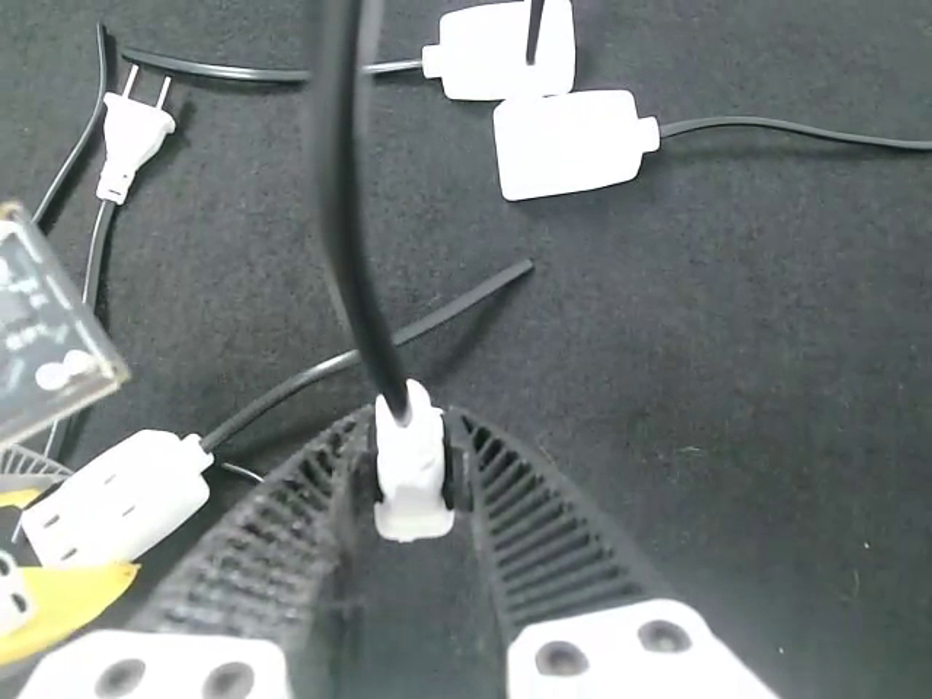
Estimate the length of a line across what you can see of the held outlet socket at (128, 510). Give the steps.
Physical size ≈ 3.2 cm
Edge pixels: (92, 460), (153, 545)
Size in the image = √((153 - 92)² + (545 - 460)²) = 105 px
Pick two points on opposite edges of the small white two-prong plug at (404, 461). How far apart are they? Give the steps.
Physical size ≈ 1.2 cm
Edge pixels: (377, 464), (444, 457)
Size in the image = √((444 - 377)² + (464 - 457)²) = 67 px
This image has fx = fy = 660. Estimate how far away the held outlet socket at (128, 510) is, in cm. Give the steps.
Distance = focal length · physical size / size in the image = 660 · 3.2 / 105 = 20.1 cm
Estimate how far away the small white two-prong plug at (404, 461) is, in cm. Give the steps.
Distance = focal length · physical size / size in the image = 660 · 1.2 / 67 = 11.8 cm
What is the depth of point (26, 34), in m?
0.28
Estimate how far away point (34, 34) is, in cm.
27.8
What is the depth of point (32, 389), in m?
0.11
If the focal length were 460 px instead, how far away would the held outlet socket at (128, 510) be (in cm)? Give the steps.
Distance = focal length · physical size / size in the image = 460 · 3.2 / 105 = 14.0 cm
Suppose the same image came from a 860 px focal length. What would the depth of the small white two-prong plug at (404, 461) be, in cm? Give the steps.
Distance = focal length · physical size / size in the image = 860 · 1.2 / 67 = 15.4 cm
